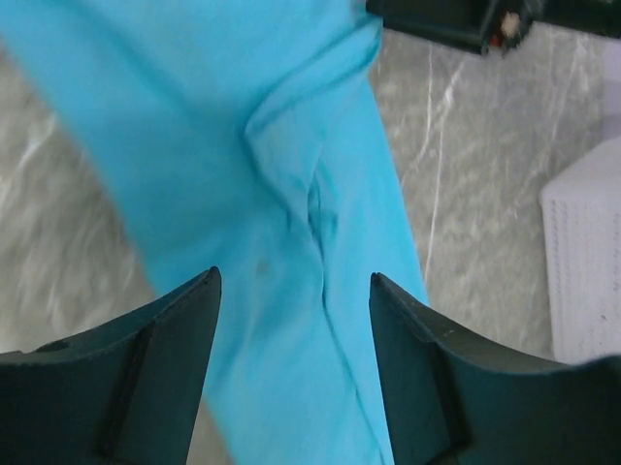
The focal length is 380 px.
Depth estimate for the spot at (27, 403), please.
[A] 5.2 centimetres [B] 3.0 centimetres
A
What's the length of the vector from the spot at (422, 450) to the spot at (307, 162)?
[A] 35.0 centimetres [B] 19.5 centimetres [C] 62.7 centimetres [D] 10.9 centimetres
B
Between the spot at (27, 403) and the spot at (304, 69), how far is it?
[A] 50.8 centimetres [B] 23.1 centimetres
B
Estimate depth: the spot at (422, 450).
[A] 8.1 centimetres [B] 16.9 centimetres
A
Is it the spot at (304, 69) or the spot at (607, 216) that's farther from the camera?
[A] the spot at (607, 216) [B] the spot at (304, 69)
A
I'd like the distance from the camera to the spot at (565, 19).
[A] 10.7 centimetres [B] 22.3 centimetres
B
How far into the scene is the spot at (601, 213), counting from the camera?
[A] 5.6 centimetres [B] 20.7 centimetres [C] 10.8 centimetres [D] 39.8 centimetres
D
